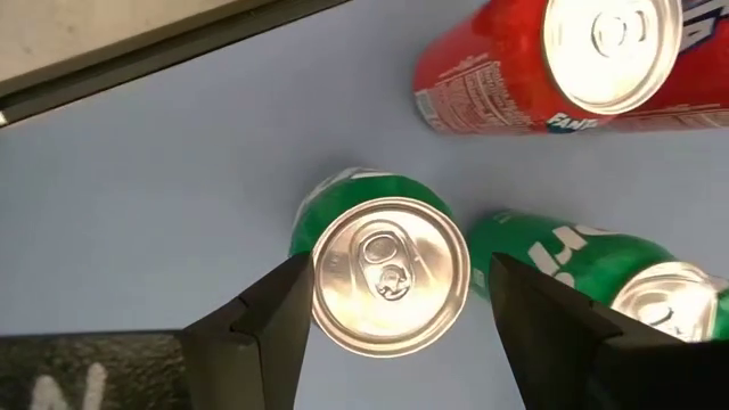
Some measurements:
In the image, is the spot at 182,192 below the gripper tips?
No.

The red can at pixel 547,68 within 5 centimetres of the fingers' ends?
No.

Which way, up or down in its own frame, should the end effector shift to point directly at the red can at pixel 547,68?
Up.

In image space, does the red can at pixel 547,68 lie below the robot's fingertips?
No.

